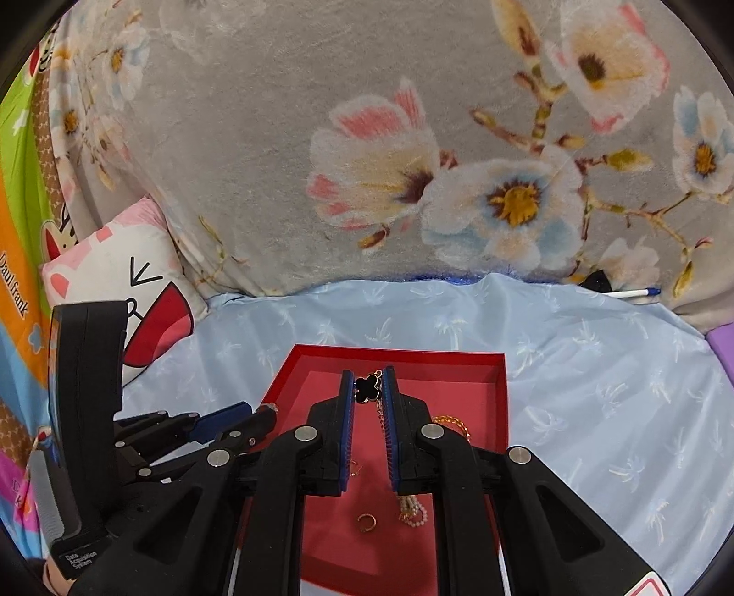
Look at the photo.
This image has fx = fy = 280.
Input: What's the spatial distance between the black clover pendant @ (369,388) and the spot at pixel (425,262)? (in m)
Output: About 0.309 m
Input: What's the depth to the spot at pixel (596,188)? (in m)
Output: About 0.233 m
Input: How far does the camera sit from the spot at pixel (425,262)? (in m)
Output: About 0.405 m
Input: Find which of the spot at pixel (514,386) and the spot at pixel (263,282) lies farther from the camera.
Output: The spot at pixel (263,282)
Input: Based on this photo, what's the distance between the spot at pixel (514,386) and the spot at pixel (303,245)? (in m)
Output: About 0.356 m
